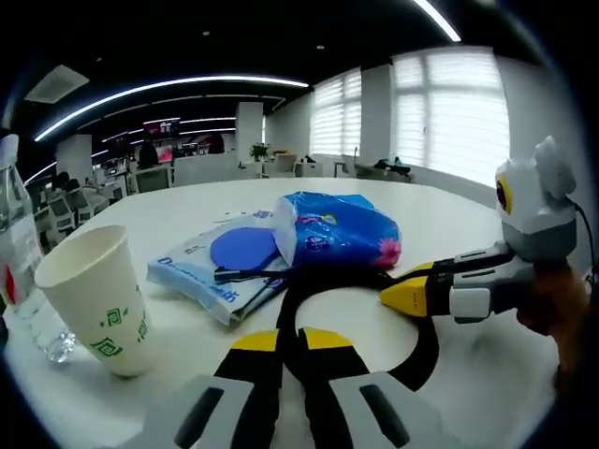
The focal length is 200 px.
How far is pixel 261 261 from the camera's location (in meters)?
0.20

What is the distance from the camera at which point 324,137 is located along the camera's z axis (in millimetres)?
3813

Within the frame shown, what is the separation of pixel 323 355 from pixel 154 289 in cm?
17.4

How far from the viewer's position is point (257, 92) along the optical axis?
4284 millimetres

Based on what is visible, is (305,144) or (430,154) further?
(305,144)

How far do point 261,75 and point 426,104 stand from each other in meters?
3.25

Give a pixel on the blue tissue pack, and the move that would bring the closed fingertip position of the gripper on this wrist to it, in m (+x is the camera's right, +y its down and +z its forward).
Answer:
(339, 231), offset (0.045, -0.056, 0.070)

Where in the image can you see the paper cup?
[98, 298]

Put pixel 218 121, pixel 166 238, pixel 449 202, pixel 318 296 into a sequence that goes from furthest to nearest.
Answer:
pixel 218 121, pixel 449 202, pixel 166 238, pixel 318 296

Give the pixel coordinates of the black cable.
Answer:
[423, 347]

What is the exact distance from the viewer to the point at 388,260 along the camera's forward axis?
0.21 meters

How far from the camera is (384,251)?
204 mm

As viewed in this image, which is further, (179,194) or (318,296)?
(179,194)

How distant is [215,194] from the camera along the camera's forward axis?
1.940ft

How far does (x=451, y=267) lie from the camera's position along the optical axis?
0.14m

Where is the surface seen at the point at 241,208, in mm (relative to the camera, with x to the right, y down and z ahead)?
(-122, -66, 429)

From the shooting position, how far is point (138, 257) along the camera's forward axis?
0.684ft

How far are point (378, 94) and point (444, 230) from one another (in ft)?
9.92

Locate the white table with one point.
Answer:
[450,214]

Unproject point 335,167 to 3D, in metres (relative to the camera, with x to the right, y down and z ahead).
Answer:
(0.639, -1.144, 3.079)

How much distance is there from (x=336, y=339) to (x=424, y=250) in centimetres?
25.4
